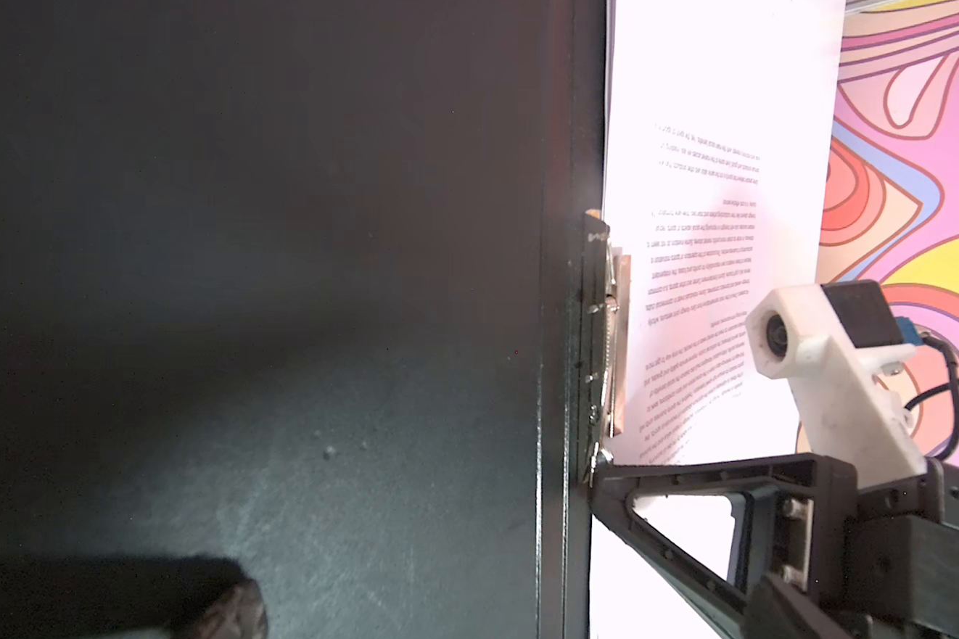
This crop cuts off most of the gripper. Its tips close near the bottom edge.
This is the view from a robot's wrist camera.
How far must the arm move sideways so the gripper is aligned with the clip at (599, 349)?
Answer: right: 4 centimetres
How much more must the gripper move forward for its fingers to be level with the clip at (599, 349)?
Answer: 11 centimetres
